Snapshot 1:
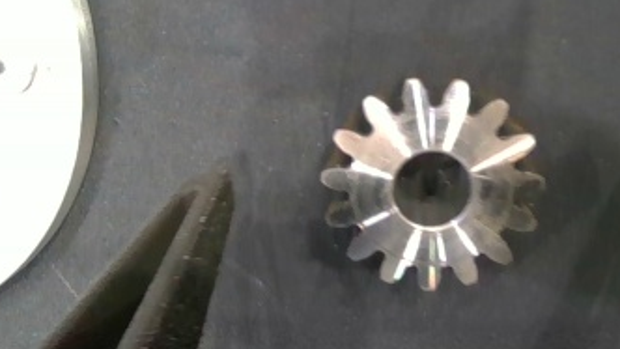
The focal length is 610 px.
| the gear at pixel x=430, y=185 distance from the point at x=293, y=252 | 4.1 cm |
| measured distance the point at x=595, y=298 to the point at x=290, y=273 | 7.5 cm |
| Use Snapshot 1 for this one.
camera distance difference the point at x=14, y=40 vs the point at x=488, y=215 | 2.4 cm |
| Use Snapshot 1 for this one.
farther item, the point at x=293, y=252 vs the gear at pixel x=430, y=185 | the point at x=293, y=252 |
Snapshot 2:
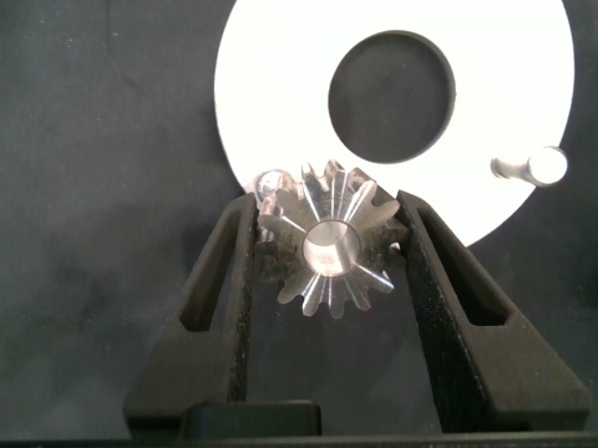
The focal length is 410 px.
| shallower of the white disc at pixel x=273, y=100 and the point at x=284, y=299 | the point at x=284, y=299 |
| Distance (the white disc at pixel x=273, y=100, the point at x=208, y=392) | 11.8 cm |
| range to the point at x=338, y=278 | 10.9 cm |
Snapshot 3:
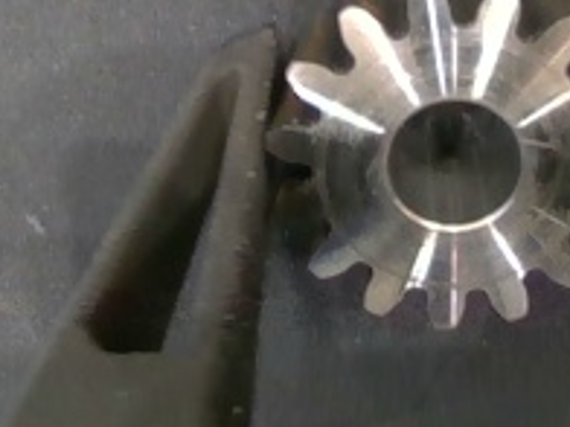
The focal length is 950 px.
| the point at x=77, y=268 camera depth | 14.3 cm |
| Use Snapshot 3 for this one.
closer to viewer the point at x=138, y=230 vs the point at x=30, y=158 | the point at x=138, y=230 |
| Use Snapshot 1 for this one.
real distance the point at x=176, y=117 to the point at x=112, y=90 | 1.5 cm |
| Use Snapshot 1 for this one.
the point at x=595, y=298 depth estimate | 13.8 cm |
